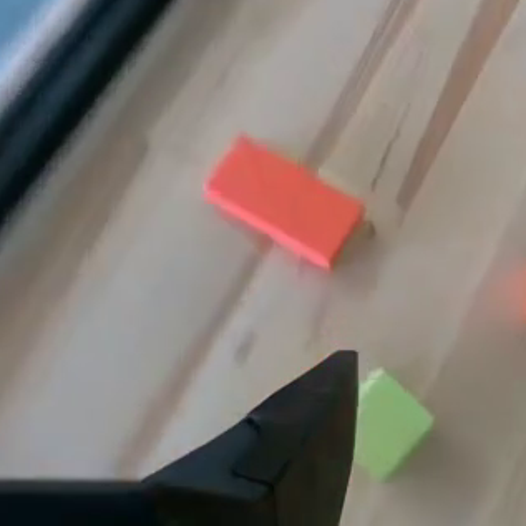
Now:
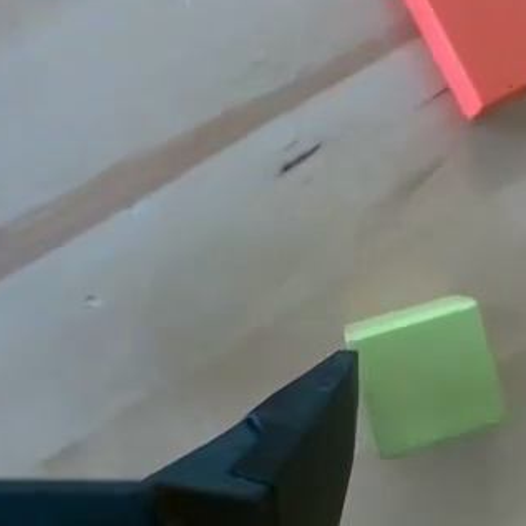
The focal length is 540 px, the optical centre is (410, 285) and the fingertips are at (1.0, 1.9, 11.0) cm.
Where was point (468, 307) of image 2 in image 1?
[380, 374]
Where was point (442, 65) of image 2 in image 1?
[294, 250]
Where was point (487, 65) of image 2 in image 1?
[317, 237]
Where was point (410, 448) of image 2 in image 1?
[394, 466]
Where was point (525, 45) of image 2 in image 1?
[332, 216]
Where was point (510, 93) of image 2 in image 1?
[340, 244]
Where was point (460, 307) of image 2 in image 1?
[376, 376]
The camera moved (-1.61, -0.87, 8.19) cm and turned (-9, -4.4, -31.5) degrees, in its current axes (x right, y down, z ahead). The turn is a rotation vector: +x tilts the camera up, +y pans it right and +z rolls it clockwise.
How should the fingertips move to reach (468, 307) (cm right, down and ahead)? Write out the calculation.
In image 1: (380, 374)
Lens distortion: small
Without the rotation = (380, 374) rotated by (9, 4.4, 31.5) degrees = (401, 275)
Disparity in x = 401 - 468 = -67 px
Pixels from centre = 401 - 410 = -9 px
Depth = (focal length * move right - pixels from centre * move ahead) / disparity = (540 * (-1.61) - (-9) * 8.19) / (-67) = (-869.4 - (-73.71)) / (-67) = -795.69 / (-67) = 11.9 cm
Right of the camera = (x - centre x) * depth / focal length = (468 - 410) * 11.9 / 540 = 1.3 cm
Down from the camera = (y - centre y) * depth / focal length = (307 - 285) * 11.9 / 540 = 0.5 cm
From the fingertips = (right, down, depth) - fingertips = (1.3, 0.5, 11.9) - (1.0, 1.9, 11.0) = (0.3, -1.4, 0.9) cm
Between the fingers? maybe
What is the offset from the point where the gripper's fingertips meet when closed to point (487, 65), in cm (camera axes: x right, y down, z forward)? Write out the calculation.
In image 1: (317, 237)
Lens distortion: small
Without the rotation = (317, 237) rotated by (9, 4.4, 31.5) degrees = (418, 123)
Disparity in x = 418 - 487 = -69 px
Pixels from centre = 418 - 410 = 8 px
Depth = (focal length * move right - pixels from centre * move ahead) / disparity = (540 * (-1.61) - 8 * 8.19) / (-69) = (-869.4 - 65.52) / (-69) = -934.92 / (-69) = 13.5 cm
Right of the camera = (x - centre x) * depth / focal length = (487 - 410) * 13.5 / 540 = 1.9 cm
Down from the camera = (y - centre y) * depth / focal length = (65 - 285) * 13.5 / 540 = -5.5 cm
From the fingertips = (right, down, depth) - fingertips = (1.9, -5.5, 13.5) - (1.0, 1.9, 11.0) = (0.9, -7.4, 2.5) cm
Between the fingers? no
